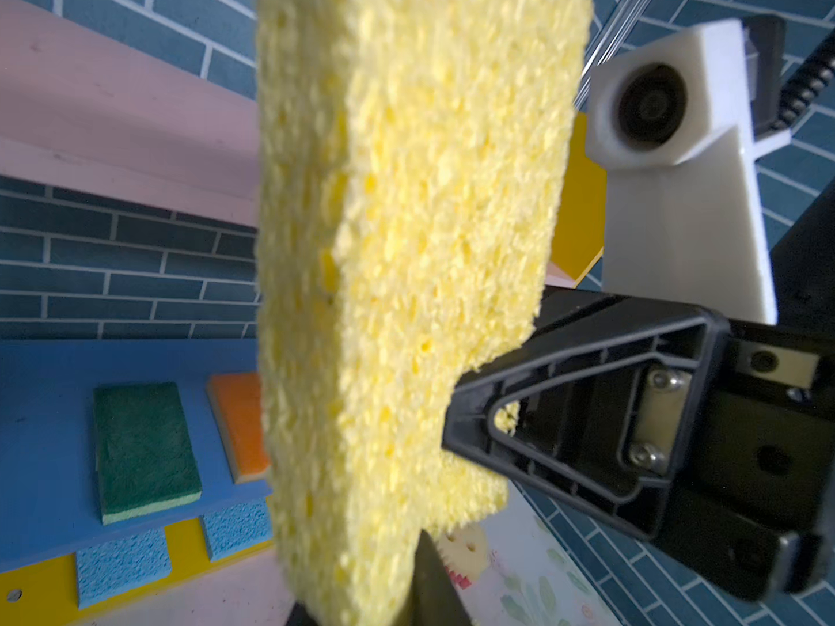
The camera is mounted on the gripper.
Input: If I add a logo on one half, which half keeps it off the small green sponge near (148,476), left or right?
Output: right
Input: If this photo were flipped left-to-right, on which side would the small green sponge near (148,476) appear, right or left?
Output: right
